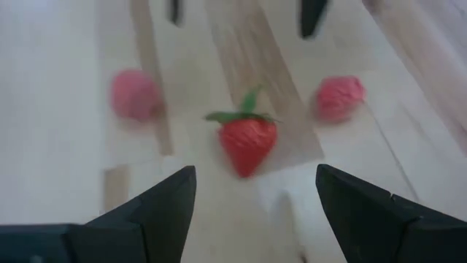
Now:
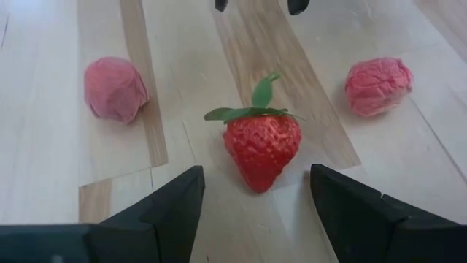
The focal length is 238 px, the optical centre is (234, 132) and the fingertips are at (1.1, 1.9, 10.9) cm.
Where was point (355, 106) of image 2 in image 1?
[323, 112]
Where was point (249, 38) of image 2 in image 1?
[242, 52]
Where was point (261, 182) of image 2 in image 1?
[245, 169]
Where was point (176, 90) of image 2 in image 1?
[181, 94]
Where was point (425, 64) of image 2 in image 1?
[379, 81]
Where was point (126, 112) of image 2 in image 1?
[142, 113]
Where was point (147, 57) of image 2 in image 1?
[155, 65]
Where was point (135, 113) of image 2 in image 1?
[149, 114]
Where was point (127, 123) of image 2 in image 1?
[142, 121]
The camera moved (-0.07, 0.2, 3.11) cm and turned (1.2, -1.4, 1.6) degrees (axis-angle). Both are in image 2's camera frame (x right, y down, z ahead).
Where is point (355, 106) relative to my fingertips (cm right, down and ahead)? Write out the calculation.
Match in image 1: (323, 112)
Lens distortion: small
With the camera's turn undone = (323, 112) rotated by (-1.2, 1.4, -1.6) degrees = (329, 114)
Parallax in x = 329 - 355 = -26 px
Pixels from centre = 329 - 234 = 95 px
Depth = (focal length * move right - pixels from centre * move ahead) / parallax = (238 * (-0.07) - 95 * 3.11) / (-26) = (-16.66 - 295.45) / (-26) = -312.11 / (-26) = 12.0 cm
Right of the camera = (x - centre x) * depth / focal length = (355 - 234) * 12.0 / 238 = 6.1 cm
Down from the camera = (y - centre y) * depth / focal length = (106 - 132) * 12.0 / 238 = -1.3 cm
From the fingertips = (right, down, depth) - fingertips = (6.1, -1.3, 12.0) - (1.1, 1.9, 10.9) = (5.0, -3.2, 1.1) cm
Between the fingers? no
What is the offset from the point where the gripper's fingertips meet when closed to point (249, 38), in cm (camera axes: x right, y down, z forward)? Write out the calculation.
Match in image 1: (242, 52)
Lens distortion: small
With the camera's turn undone = (242, 52) rotated by (-1.2, 1.4, -1.6) degrees = (246, 57)
Parallax in y = 57 - 38 = 19 px
Pixels from centre = 57 - 132 = -75 px
Depth = (focal length * move down - pixels from centre * move ahead) / parallax = (238 * 0.2 - (-75) * 3.11) / 19 = (47.6 - (-233.25)) / 19 = 280.85 / 19 = 14.8 cm
Right of the camera = (x - centre x) * depth / focal length = (249 - 234) * 14.8 / 238 = 0.9 cm
Down from the camera = (y - centre y) * depth / focal length = (38 - 132) * 14.8 / 238 = -5.8 cm
From the fingertips = (right, down, depth) - fingertips = (0.9, -5.8, 14.8) - (1.1, 1.9, 10.9) = (-0.2, -7.7, 3.9) cm
Between the fingers? no
